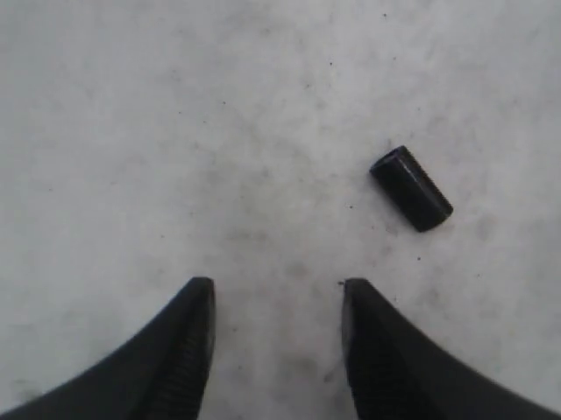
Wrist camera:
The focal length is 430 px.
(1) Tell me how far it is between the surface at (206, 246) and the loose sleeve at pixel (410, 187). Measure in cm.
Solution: Approx. 8.9cm
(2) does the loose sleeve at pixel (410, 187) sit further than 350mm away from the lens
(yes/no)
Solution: No
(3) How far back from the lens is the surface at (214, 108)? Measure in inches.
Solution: Approx. 7.3in
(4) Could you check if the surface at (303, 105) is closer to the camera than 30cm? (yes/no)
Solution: Yes
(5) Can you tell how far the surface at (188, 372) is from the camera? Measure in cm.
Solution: Approx. 9.0cm
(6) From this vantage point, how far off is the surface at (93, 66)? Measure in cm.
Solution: Approx. 18.1cm
